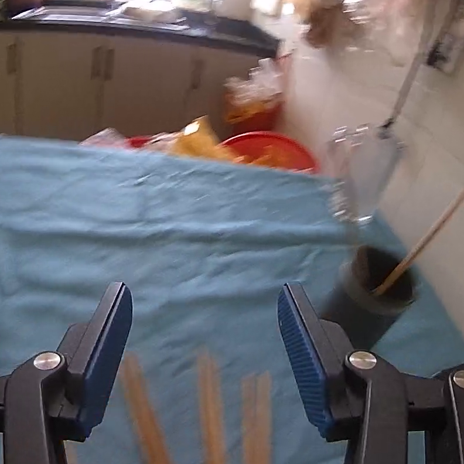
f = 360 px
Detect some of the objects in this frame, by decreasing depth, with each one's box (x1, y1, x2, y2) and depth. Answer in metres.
metal sink: [14, 5, 110, 20]; 1.411 m
red bucket: [223, 131, 319, 173]; 1.014 m
yellow plastic bag: [169, 116, 243, 163]; 0.893 m
black cup: [321, 246, 415, 351]; 0.286 m

